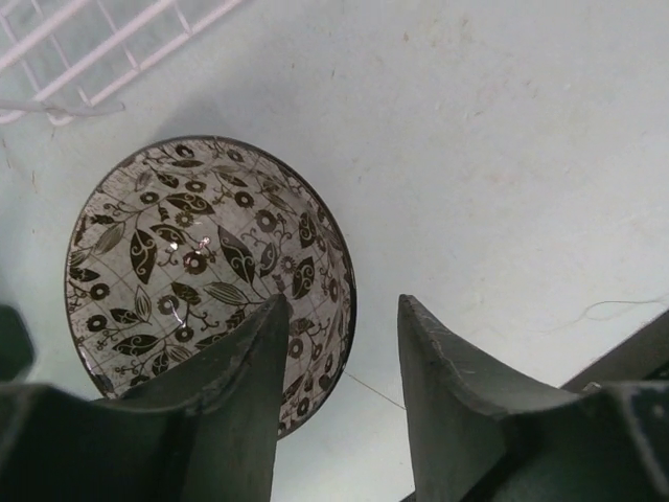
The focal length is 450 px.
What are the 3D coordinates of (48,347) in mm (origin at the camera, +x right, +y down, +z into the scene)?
(-159, 54, 253)

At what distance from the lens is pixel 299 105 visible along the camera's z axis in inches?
8.29

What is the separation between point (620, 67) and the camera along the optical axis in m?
0.177

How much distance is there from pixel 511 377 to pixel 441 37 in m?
0.162

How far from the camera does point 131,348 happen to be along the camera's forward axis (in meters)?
0.191

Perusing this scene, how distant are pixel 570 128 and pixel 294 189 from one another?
0.118m

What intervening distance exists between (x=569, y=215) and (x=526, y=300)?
1.57 inches

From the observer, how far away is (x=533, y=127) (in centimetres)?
18.7

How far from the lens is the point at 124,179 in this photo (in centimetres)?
17.2

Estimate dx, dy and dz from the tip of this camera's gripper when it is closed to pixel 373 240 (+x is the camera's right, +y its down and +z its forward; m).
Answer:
(0.015, -0.023, 0.056)

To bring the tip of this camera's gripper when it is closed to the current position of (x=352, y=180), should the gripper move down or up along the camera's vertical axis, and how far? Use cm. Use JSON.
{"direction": "up", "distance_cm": 5.1}

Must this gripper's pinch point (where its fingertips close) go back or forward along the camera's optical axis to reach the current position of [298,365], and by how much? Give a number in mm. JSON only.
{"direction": "forward", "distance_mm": 41}

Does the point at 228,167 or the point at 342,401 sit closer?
the point at 228,167

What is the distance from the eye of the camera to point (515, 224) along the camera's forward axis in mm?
190

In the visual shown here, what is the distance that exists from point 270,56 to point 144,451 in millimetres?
198

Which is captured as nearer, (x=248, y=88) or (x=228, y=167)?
(x=228, y=167)

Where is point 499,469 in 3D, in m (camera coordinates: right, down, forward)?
(0.022, 0.029, 0.058)

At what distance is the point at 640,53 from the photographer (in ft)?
0.576

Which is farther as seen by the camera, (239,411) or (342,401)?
(342,401)

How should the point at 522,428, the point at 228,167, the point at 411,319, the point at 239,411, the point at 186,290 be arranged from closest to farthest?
the point at 522,428 < the point at 239,411 < the point at 411,319 < the point at 228,167 < the point at 186,290

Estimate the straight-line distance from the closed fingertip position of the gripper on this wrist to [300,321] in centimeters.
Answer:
5.5

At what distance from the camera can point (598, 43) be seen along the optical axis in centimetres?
17.9

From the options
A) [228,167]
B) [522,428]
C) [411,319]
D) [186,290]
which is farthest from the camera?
[186,290]

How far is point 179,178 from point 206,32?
0.286 ft

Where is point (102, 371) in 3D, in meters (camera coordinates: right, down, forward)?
(-0.092, 0.048, 0.180)

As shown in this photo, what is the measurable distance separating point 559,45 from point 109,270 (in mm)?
209

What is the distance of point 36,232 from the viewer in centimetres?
25.1
